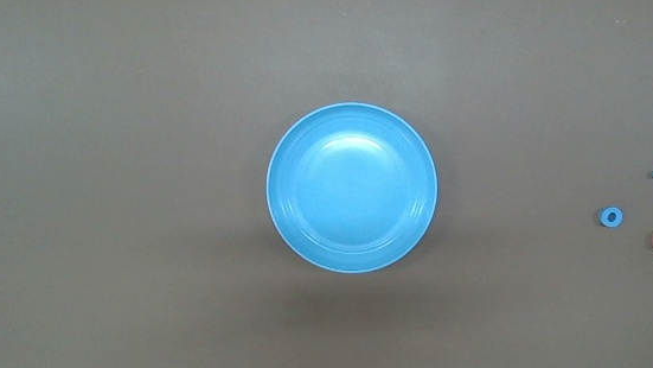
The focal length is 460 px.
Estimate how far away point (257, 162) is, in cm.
55.4
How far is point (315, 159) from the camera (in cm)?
54.4
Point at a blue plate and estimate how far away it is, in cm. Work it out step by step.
Position in the image: (352, 184)
Endpoints: (267, 188), (436, 188)
Span in pixels = 436 - 267 = 169 px
Real span ≈ 19.7 cm
Depth = focal length * real span / span in pixels = 460 * 19.7 / 169 = 53.6 cm
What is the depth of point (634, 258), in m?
0.563
